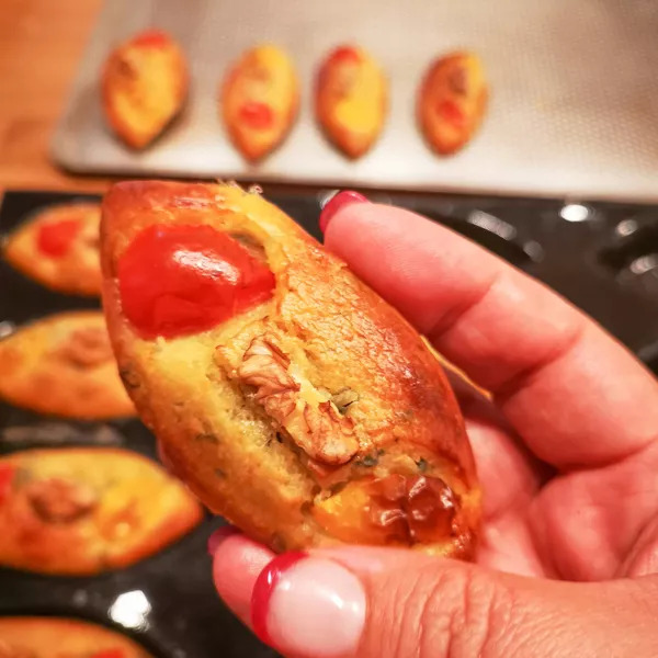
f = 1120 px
Edge to edge, the red cherry tomato half at (188, 280) spans 1.5 centimeters.
Looking at the oval-shaped pastry at (282, 376) and the red cherry tomato half at (188, 280), the one that is larger in reality is the oval-shaped pastry.
A gripper closing on the oval-shaped pastry at (282, 376) needs an opening of about 3.7 centimeters.
